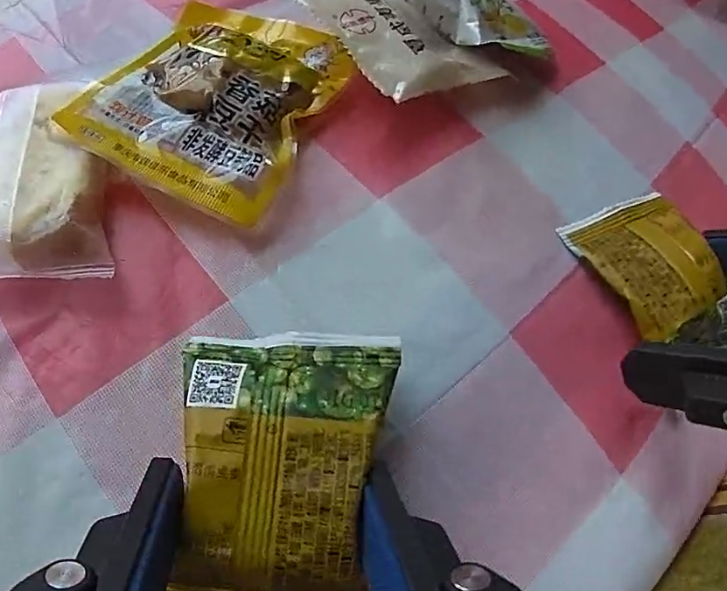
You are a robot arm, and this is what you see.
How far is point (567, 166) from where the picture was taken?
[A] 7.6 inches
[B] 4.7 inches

[A]

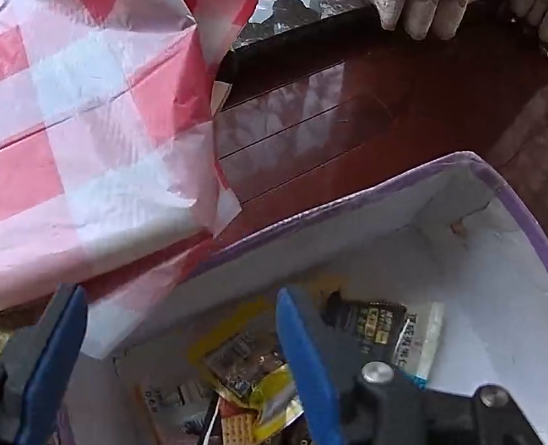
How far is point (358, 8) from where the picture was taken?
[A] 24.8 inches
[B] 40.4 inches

[B]

